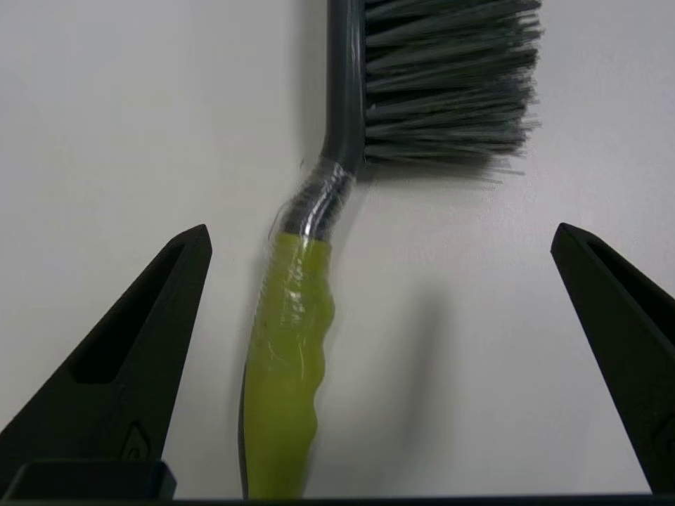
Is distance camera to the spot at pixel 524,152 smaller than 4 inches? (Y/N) N
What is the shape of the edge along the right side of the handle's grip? It is wavy, with a row of bumps like finger grooves.
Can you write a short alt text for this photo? A dark-bristled brush with a yellow-green grip lies on a pale surface between two black gripper fingers.
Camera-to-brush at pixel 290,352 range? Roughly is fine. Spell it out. six inches
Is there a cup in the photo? No, there isn't one.
